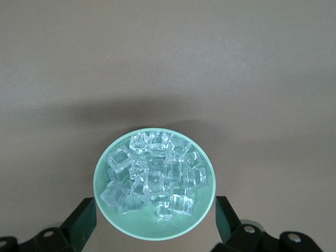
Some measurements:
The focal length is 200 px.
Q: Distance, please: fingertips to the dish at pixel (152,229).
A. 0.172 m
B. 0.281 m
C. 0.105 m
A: C
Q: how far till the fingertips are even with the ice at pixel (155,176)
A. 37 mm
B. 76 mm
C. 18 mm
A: B
